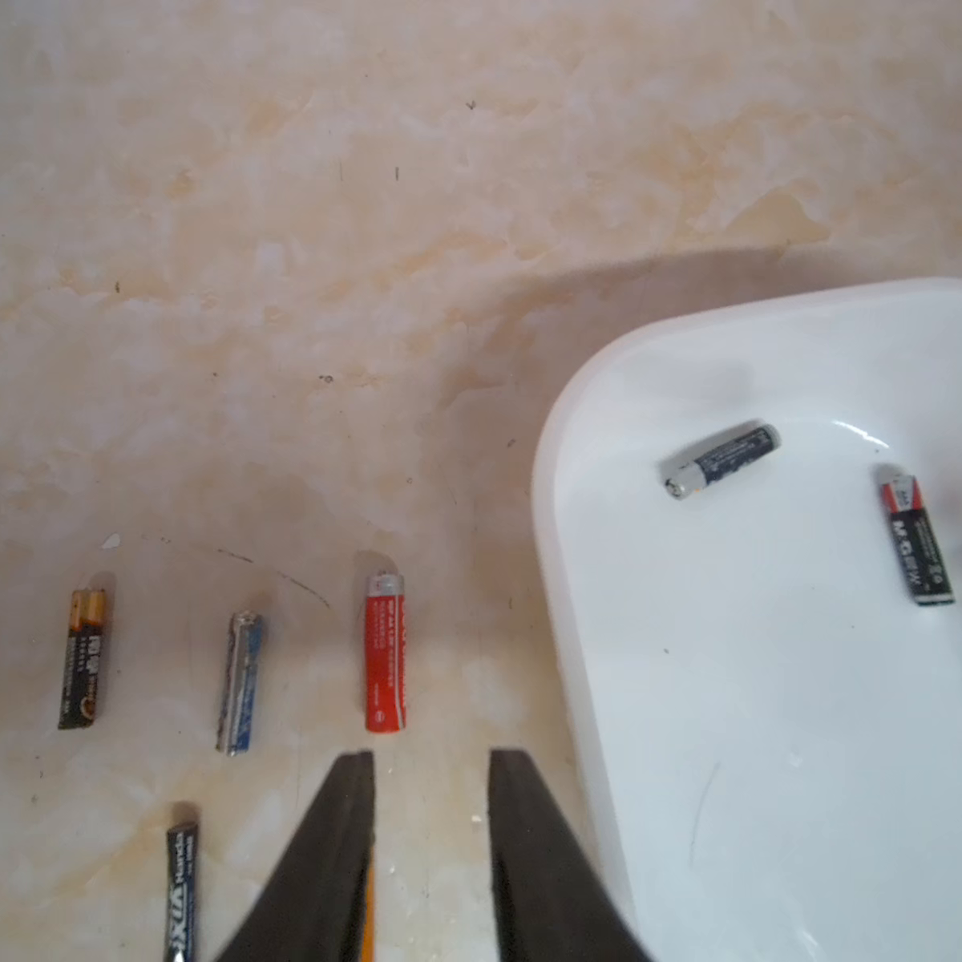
[INFO] the red battery at (383, 596) from gripper fingertips: 9.1 cm.
